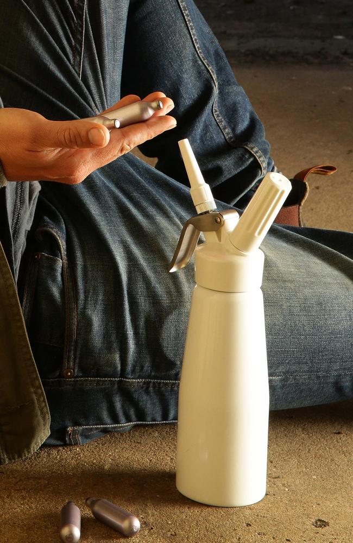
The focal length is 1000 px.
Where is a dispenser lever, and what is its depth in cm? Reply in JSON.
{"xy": [194, 237], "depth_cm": 84.8}
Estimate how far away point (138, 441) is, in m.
0.962
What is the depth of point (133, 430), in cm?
98.3
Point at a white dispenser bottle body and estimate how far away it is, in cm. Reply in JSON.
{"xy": [224, 400], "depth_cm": 81.7}
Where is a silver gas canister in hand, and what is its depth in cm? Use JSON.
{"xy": [127, 114], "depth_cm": 84.2}
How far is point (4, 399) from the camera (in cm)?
86.9
